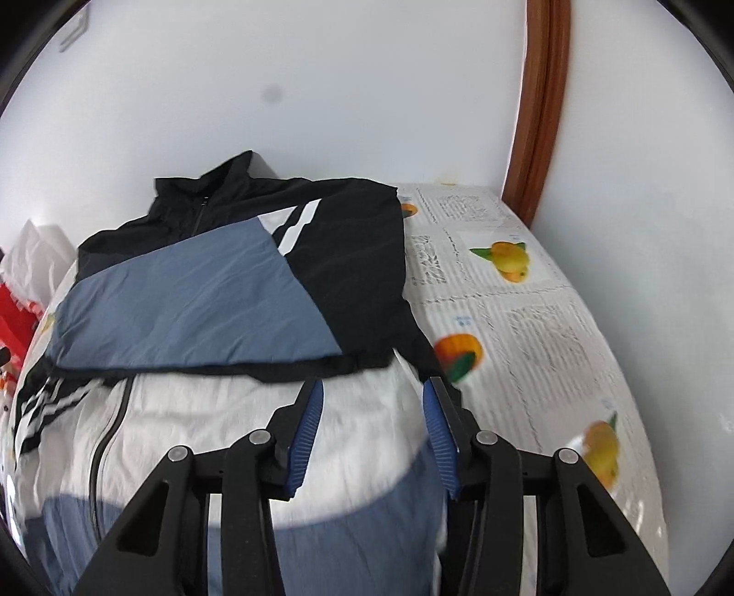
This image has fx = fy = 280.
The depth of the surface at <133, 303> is 25 cm.
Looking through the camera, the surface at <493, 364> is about 20 cm away.
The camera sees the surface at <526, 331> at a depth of 22 cm.
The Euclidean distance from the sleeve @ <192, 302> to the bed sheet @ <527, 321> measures 32 cm.
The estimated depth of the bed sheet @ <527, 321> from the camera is 23 cm.
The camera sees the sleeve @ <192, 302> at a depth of 25 cm.
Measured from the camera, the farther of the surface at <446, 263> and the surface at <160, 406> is the surface at <446, 263>.
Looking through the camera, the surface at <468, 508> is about 14 cm away.
